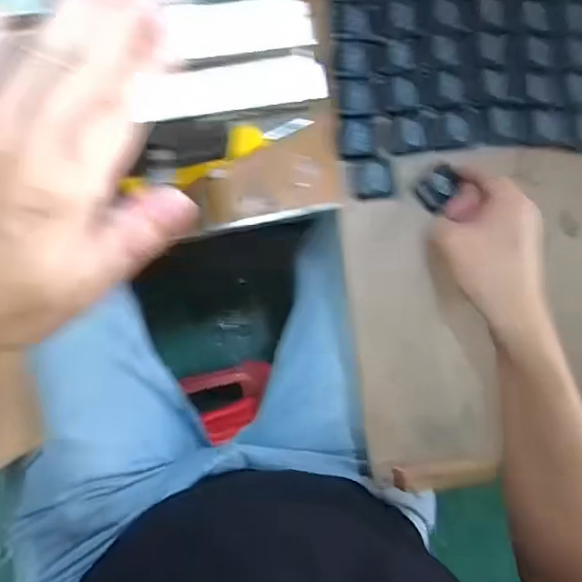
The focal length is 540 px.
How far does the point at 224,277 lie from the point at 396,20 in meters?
0.798

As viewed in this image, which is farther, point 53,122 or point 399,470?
point 399,470

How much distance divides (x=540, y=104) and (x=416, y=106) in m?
0.128

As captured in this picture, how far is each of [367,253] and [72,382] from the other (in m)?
0.305

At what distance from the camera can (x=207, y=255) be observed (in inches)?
48.96

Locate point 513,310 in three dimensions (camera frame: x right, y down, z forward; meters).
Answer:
(0.177, 0.015, 0.437)

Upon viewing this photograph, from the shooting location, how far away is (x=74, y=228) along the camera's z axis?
23.4cm

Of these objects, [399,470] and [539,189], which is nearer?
[399,470]

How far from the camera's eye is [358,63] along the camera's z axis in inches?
20.48

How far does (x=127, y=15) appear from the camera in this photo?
0.241 m

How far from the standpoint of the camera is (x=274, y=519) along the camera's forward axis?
355mm

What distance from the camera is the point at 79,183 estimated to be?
0.759 feet

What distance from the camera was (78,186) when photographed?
0.759ft

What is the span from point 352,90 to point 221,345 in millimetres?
845

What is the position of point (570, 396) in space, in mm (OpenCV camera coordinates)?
(211, 80, 413)

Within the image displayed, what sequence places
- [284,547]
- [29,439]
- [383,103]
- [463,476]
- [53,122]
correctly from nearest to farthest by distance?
[53,122], [284,547], [29,439], [463,476], [383,103]

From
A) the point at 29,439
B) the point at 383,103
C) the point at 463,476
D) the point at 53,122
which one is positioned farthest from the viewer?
the point at 383,103

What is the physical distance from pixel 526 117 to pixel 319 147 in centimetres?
20.4

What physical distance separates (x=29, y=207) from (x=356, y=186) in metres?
0.343

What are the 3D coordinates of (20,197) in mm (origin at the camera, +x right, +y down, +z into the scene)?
(-111, -38, 222)

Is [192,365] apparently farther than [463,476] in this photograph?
Yes

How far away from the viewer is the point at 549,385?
41.7 centimetres

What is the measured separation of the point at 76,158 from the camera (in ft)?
0.751
